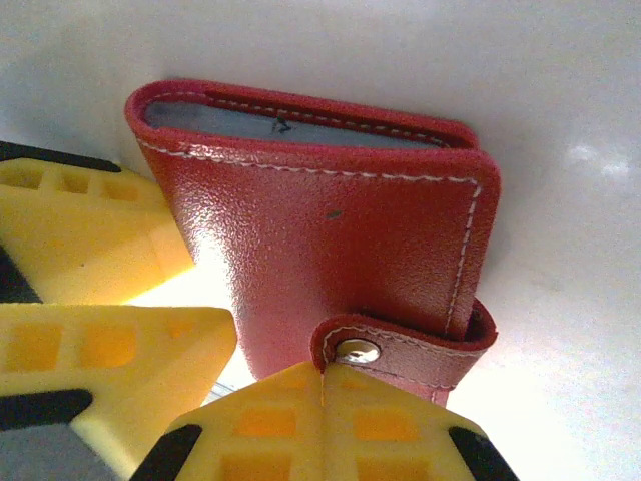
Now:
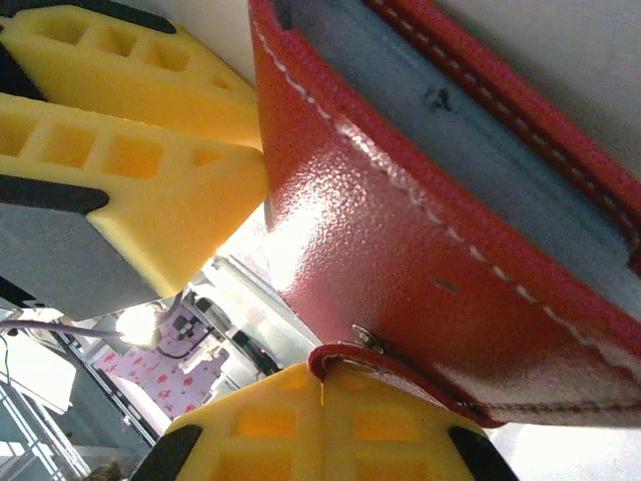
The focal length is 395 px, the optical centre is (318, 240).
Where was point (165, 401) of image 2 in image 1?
out of view
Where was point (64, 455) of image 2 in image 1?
out of view
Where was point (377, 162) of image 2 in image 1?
moved
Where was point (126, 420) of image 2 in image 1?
out of view
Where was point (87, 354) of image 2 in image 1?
out of view
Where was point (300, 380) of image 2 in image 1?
on the gripper
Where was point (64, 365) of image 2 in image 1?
out of view
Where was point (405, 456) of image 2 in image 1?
on the gripper
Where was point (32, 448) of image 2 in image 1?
out of view
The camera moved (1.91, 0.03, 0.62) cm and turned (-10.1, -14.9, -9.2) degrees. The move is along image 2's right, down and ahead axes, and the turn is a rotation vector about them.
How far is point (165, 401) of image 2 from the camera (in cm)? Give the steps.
Same point in image 1: out of view, so can't triangulate
Estimated depth ≈ 364.4 cm
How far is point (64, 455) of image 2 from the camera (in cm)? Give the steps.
Same point in image 1: out of view, so can't triangulate
Estimated depth ≈ 343.3 cm
